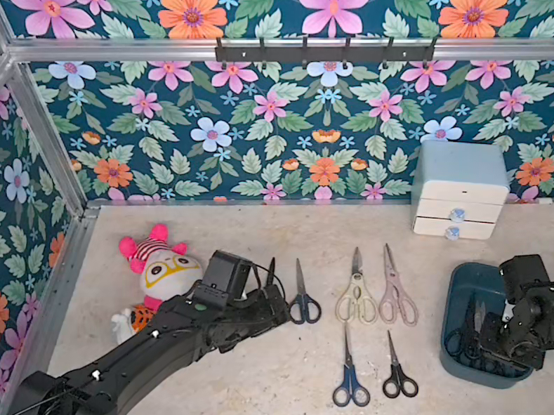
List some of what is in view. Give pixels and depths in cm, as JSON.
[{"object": "small black scissors", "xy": [397, 383], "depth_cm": 93.8}, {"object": "pink scissors", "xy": [396, 304], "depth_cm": 105.2}, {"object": "cream yellow scissors", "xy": [357, 301], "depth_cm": 104.1}, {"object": "small white drawer cabinet", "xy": [458, 188], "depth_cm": 106.0}]
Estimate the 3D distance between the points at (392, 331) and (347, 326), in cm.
8.9
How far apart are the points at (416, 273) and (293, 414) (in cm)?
40.6
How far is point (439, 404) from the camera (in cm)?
91.9
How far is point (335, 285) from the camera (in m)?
1.083
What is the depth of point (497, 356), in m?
0.823
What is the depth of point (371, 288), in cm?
107.7
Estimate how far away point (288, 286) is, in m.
1.077
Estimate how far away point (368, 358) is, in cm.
97.0
